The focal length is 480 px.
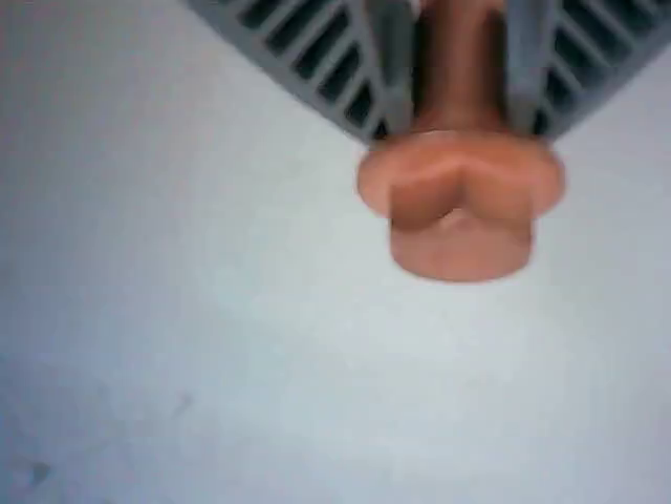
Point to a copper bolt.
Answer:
(458, 205)

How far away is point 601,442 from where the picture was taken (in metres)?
0.15

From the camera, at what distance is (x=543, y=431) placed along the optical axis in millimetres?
150

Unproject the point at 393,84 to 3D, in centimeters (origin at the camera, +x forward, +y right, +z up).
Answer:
(6.8, 1.0, 2.3)

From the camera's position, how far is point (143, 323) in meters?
0.16

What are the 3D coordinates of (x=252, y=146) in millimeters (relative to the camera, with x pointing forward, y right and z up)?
(137, -21, 29)

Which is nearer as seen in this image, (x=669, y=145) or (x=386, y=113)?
(x=386, y=113)

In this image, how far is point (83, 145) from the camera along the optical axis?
0.14 meters

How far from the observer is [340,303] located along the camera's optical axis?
147 mm

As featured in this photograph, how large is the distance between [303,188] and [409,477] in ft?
0.33

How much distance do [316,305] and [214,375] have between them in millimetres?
43

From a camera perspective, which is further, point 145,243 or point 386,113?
point 145,243

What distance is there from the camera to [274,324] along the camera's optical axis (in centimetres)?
15.1

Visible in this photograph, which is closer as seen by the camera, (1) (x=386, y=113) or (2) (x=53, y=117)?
(1) (x=386, y=113)

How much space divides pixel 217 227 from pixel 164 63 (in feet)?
0.16

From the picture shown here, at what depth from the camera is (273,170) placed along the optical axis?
138 mm

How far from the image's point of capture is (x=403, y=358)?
150 millimetres
